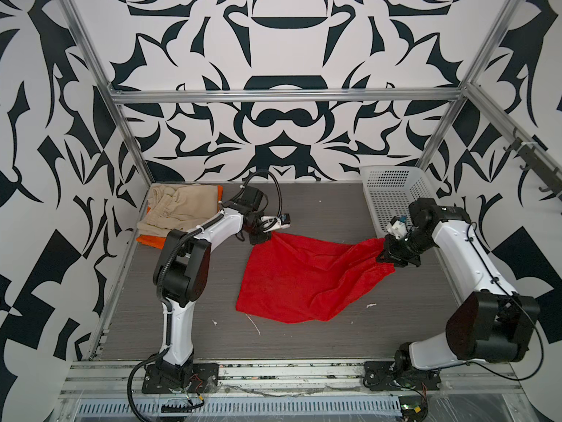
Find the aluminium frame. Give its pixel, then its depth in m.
(559, 178), 0.618 m
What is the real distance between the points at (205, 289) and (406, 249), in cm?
50.7
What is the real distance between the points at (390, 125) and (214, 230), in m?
0.844
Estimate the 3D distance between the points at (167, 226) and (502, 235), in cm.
107.1
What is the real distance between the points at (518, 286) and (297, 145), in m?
0.856
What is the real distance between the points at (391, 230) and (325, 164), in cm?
51.7
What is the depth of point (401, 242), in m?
0.720
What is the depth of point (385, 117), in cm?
105.0
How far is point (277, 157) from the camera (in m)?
1.192
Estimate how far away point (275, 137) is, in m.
1.120
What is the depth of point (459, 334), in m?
0.463
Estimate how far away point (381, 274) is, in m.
0.775
